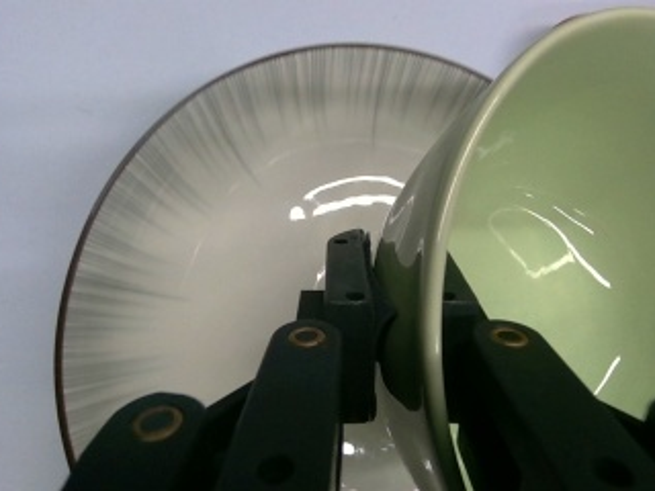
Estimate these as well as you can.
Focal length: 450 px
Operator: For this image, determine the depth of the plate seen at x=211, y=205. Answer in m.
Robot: 0.15
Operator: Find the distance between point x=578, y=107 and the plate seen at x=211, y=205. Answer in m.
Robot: 0.11
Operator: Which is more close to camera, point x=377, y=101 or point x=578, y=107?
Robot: point x=578, y=107
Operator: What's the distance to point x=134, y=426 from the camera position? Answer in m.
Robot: 0.06
